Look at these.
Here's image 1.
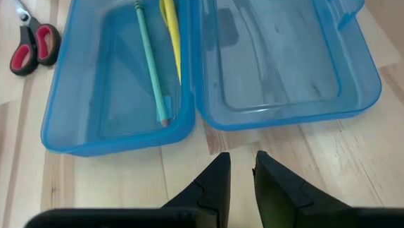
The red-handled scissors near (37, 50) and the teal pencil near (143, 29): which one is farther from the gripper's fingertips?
red-handled scissors
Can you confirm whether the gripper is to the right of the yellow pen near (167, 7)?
yes
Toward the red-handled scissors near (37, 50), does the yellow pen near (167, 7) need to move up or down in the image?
down
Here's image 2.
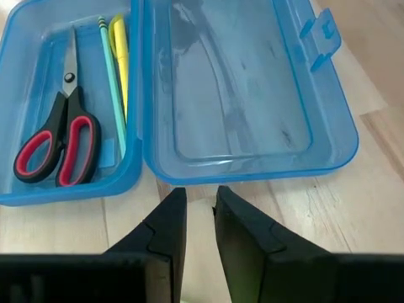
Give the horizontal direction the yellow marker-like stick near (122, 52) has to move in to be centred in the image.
right
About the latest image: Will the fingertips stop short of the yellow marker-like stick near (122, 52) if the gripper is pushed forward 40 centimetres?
no
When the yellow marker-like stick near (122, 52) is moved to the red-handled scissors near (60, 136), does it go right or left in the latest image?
left
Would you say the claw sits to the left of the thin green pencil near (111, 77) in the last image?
no
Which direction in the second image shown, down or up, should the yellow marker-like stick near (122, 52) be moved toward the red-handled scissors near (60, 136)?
down
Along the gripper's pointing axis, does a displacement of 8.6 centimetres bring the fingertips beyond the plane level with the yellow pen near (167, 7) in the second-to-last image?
no
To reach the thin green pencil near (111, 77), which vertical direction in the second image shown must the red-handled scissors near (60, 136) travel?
up
